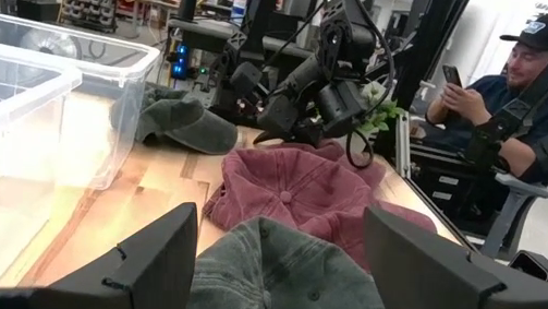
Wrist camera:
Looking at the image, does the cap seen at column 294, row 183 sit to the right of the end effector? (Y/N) Y
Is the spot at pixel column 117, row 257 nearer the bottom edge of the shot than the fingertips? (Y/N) Y
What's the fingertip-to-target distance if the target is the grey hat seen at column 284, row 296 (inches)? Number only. 7.8
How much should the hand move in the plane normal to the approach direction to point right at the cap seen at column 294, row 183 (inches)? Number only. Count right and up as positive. 1.8, -5.7
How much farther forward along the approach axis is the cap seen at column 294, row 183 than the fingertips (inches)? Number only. 13.7
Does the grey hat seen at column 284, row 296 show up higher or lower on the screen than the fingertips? lower
